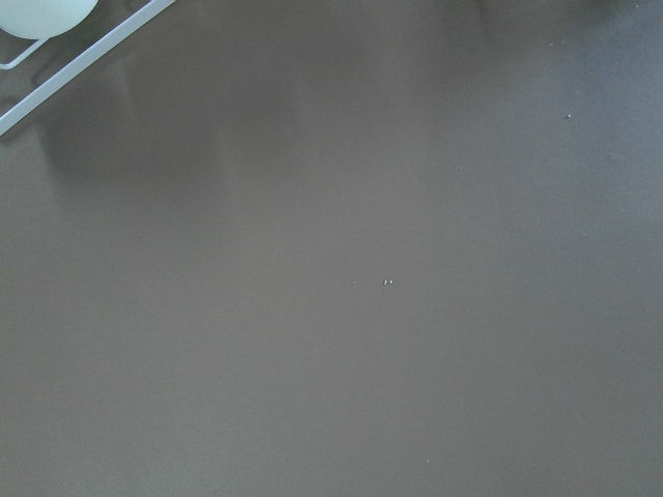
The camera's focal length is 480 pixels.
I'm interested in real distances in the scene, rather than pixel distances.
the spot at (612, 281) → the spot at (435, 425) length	17 centimetres
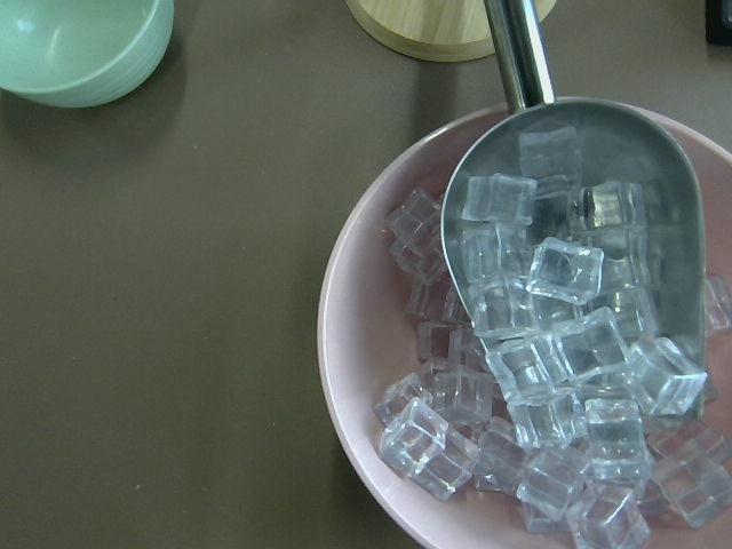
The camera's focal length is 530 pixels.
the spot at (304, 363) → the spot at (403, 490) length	11 centimetres
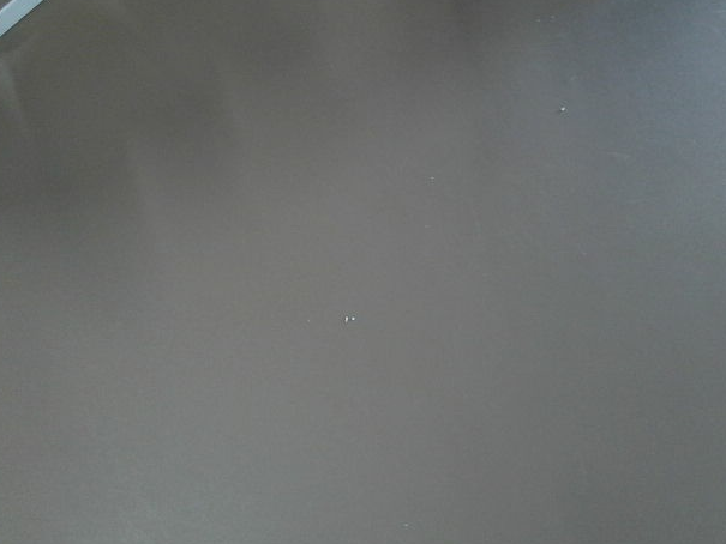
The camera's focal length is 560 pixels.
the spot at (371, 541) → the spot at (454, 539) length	5 centimetres
